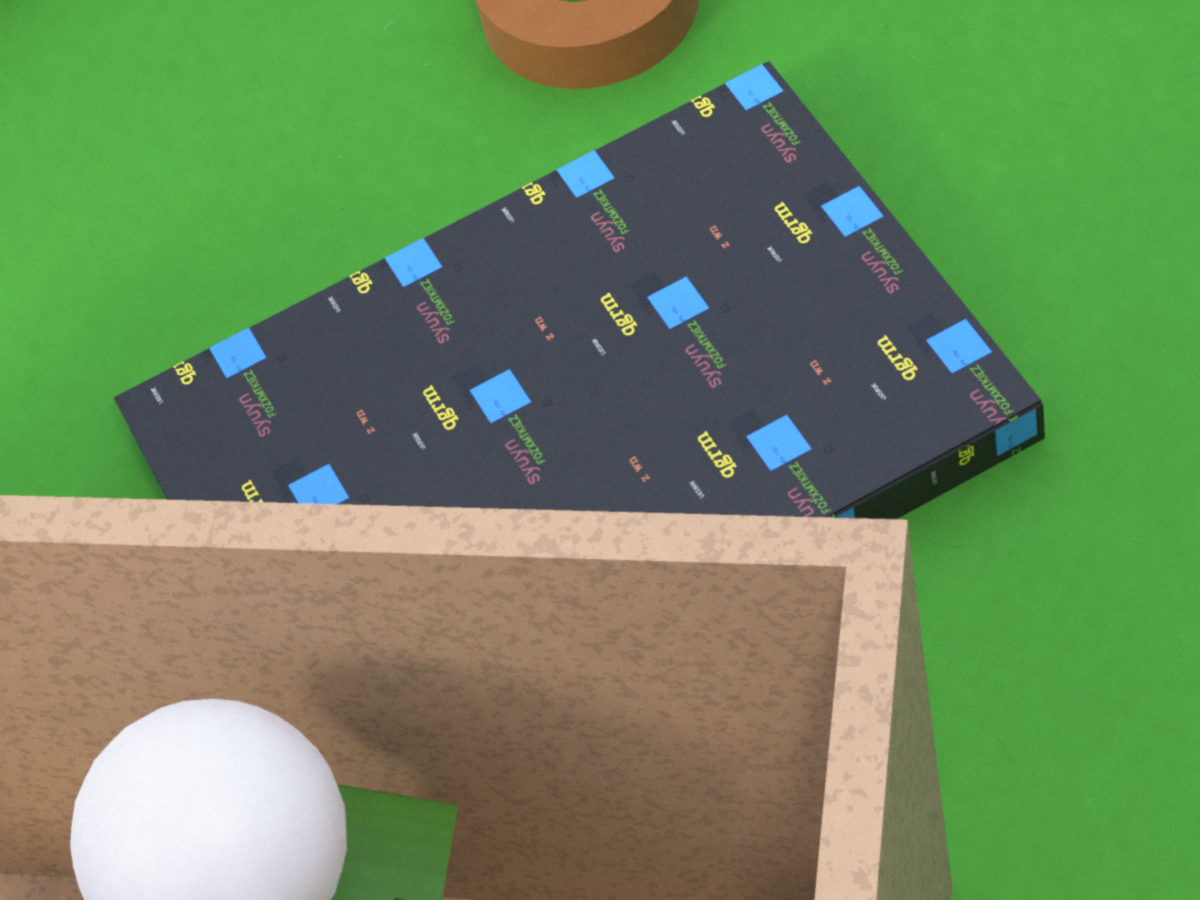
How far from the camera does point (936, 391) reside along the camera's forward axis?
762 mm

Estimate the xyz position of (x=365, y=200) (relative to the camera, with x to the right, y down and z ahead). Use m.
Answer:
(-0.070, -0.074, 0.852)

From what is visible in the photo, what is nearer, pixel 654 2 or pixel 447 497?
pixel 447 497

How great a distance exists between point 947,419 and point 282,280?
0.680ft

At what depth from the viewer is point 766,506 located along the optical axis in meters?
0.75

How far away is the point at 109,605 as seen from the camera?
610 millimetres

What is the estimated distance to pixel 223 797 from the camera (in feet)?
1.86

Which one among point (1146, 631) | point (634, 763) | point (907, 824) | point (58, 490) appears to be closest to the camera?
point (907, 824)

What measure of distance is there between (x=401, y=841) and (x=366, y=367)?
20.6 centimetres

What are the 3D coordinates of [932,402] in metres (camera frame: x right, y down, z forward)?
(0.088, -0.013, 0.760)

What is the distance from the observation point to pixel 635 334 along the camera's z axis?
78.8cm

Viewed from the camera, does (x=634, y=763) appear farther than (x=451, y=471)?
No

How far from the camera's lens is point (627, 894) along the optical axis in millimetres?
701

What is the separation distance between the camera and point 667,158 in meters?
0.82

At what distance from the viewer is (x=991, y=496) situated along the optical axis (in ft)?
2.50

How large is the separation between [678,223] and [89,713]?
0.24m

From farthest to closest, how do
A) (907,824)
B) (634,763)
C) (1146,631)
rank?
(1146,631) → (634,763) → (907,824)

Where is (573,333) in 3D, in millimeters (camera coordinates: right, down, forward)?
(-7, -32, 791)

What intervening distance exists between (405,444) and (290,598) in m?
0.18

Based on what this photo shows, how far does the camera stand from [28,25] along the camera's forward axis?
91.5 cm

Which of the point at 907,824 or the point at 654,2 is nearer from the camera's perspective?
the point at 907,824

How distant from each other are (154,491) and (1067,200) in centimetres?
27.1

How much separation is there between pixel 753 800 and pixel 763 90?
25.8 centimetres
